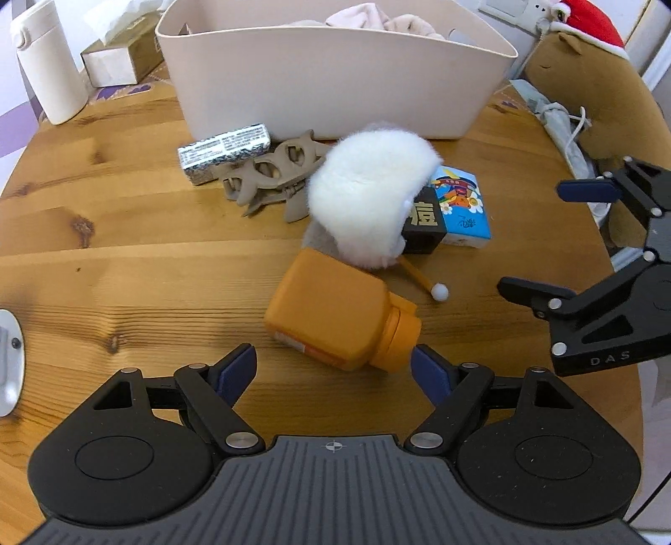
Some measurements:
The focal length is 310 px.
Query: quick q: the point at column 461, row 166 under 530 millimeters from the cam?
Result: yep
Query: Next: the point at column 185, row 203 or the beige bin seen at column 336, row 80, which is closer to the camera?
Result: The beige bin seen at column 336, row 80 is closer to the camera.
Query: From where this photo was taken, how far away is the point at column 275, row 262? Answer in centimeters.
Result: That's 20.8 centimeters.
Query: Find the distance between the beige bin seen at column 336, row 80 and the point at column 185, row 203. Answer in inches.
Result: Straight line: 5.7 inches.
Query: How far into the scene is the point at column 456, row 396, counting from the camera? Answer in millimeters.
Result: I'd say 78 millimeters.
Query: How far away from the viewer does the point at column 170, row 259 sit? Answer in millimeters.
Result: Depth: 201 millimeters.
